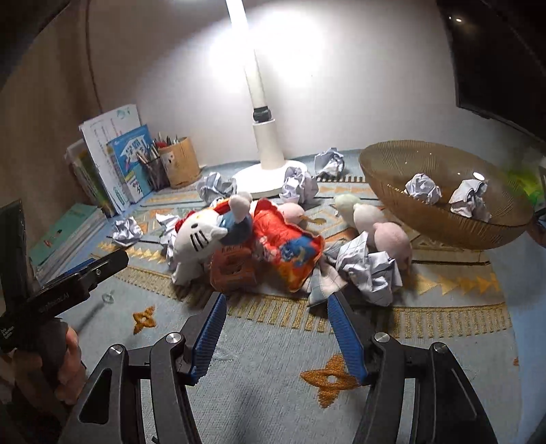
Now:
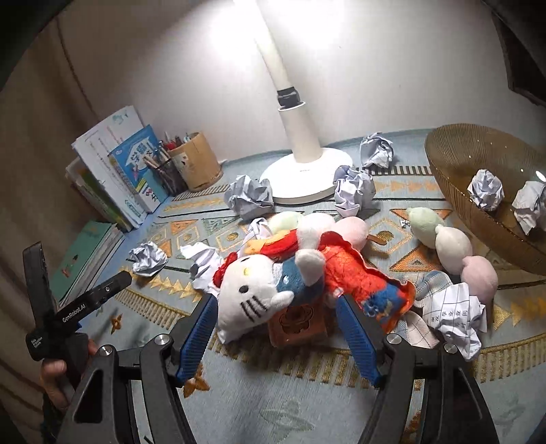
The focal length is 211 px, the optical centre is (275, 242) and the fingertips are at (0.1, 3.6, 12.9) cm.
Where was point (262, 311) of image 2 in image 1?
[204, 243]
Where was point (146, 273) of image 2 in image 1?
[124, 243]
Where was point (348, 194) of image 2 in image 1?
[292, 188]
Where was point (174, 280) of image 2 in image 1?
[145, 249]
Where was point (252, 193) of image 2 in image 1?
[220, 186]
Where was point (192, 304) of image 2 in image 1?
[157, 264]
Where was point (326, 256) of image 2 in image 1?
[258, 216]
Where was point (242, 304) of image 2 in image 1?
[191, 236]
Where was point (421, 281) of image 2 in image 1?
[338, 244]
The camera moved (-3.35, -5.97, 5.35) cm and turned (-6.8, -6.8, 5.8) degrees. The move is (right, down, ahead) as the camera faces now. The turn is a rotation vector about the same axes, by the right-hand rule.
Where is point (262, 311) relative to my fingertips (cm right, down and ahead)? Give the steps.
Match in image 1: (204, 243)
Lens distortion: small
Without the rotation = (204, 243) rotated by (6.8, 6.8, -5.8) degrees = (230, 224)
Parallax in y = 224 - 311 = -87 px
Pixels from centre = 224 - 242 = -18 px
Depth = (focal length × move down - pixels from centre × move ahead) / parallax = (211 × (-5.97) - (-18) × 5.35) / (-87) = (-1259.67 - (-96.3)) / (-87) = -1163.37 / (-87) = 13.4 cm
Right of the camera ≈ -0.9 cm
Down from the camera ≈ 4.6 cm
Offset = (right, down, depth) - fingertips = (-0.9, 4.6, 13.4) - (0.1, 3.6, 12.9) = (-1.0, 1.0, 0.5) cm
Between the fingers? yes
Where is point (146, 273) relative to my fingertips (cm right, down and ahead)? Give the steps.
Match in image 1: (124, 243)
Lens distortion: large, but it has little effect on this depth
Without the rotation = (124, 243) rotated by (6.8, 6.8, -5.8) degrees = (158, 232)
Parallax in y = 232 - 273 = -41 px
Pixels from centre = 232 - 242 = -10 px
Depth = (focal length × move down - pixels from centre × move ahead) / parallax = (211 × (-5.97) - (-10) × 5.35) / (-41) = (-1259.67 - (-53.5)) / (-41) = -1206.17 / (-41) = 29.4 cm
Right of the camera ≈ -20.9 cm
Down from the camera ≈ 5.1 cm
Offset = (right, down, depth) - fingertips = (-20.9, 5.1, 29.4) - (0.1, 3.6, 12.9) = (-21.0, 1.5, 16.5) cm
Between the fingers? no
